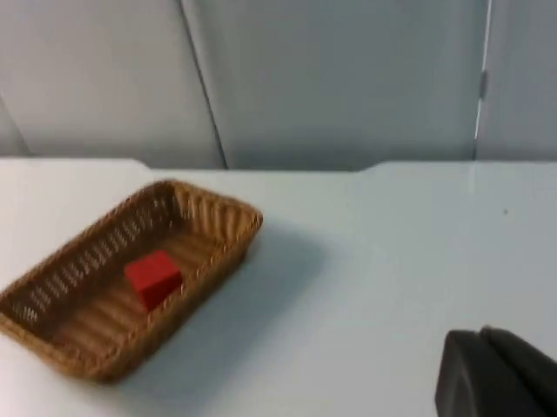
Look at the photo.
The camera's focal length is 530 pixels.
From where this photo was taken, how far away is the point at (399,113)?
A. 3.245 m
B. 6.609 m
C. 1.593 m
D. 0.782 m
D
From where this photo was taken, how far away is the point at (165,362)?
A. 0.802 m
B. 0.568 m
B
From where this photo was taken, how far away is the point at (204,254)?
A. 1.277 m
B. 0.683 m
B
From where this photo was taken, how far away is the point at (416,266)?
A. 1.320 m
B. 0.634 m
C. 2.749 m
B
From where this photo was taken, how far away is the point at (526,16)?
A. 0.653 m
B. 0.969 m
A
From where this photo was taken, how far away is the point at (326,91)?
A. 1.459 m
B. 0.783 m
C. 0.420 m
B
